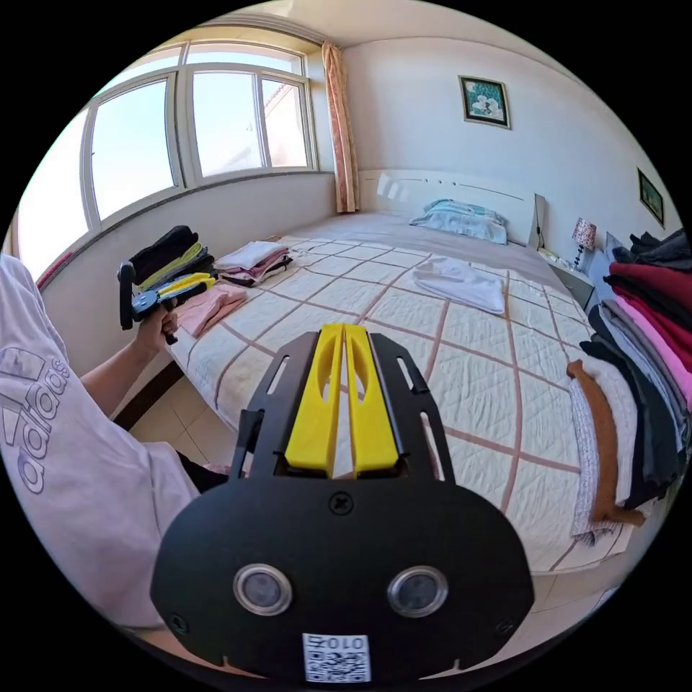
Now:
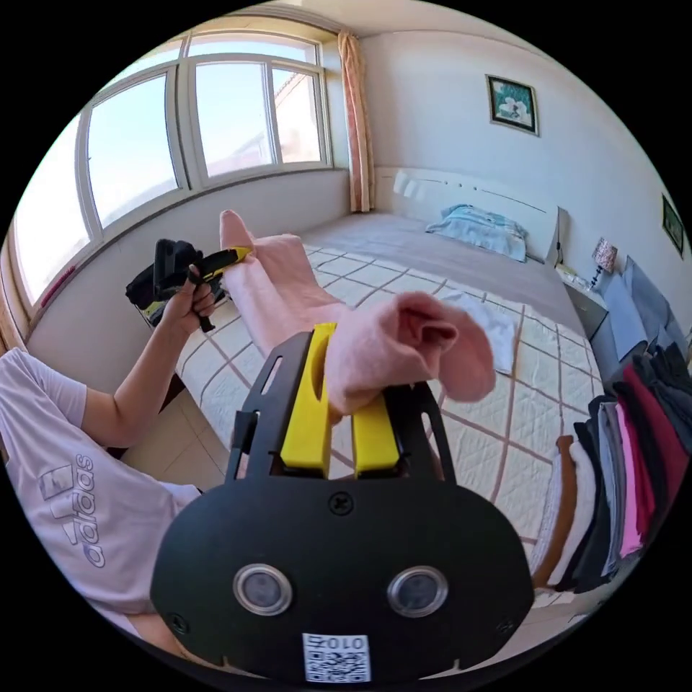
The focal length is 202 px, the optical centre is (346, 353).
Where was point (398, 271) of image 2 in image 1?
[386, 249]
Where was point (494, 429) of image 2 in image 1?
[500, 357]
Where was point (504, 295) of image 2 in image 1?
[488, 264]
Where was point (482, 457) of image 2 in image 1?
[494, 380]
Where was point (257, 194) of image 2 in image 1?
[249, 192]
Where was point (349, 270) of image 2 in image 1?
[339, 251]
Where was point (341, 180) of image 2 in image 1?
[327, 183]
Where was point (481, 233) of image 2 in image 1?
[462, 222]
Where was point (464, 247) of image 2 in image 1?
[447, 234]
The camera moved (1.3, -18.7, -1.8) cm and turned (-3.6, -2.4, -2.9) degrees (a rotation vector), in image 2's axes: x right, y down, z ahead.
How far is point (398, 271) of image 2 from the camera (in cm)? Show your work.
In image 1: (386, 249)
Lens distortion: too large to triangulate
Depth by eye ≈ 97.6 cm
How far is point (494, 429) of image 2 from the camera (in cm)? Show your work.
In image 1: (500, 357)
Lens distortion: too large to triangulate
Depth by eye ≈ 40.4 cm
